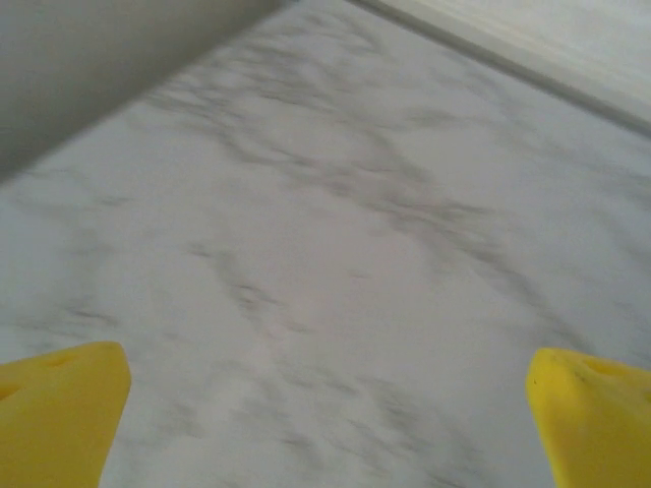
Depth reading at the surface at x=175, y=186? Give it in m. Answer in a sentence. Along the camera's viewing axis, the surface at x=175, y=186 is 0.291 metres out.
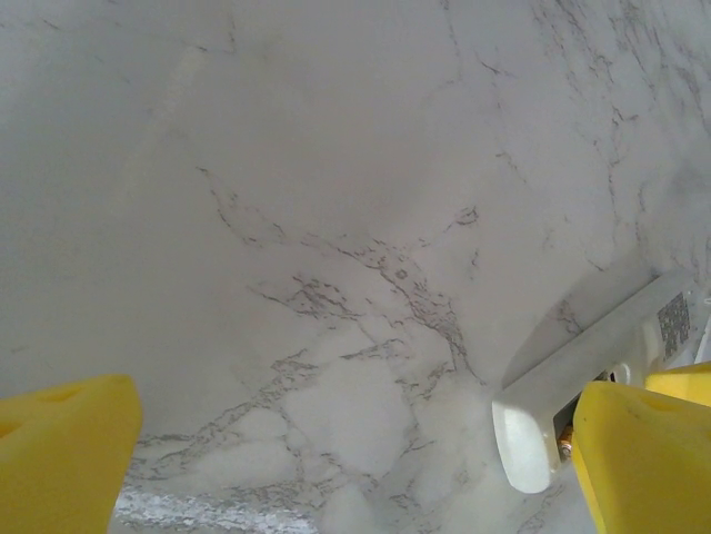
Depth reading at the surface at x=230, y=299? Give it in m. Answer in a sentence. Along the camera's viewing axis, the surface at x=230, y=299 is 0.143 metres out.
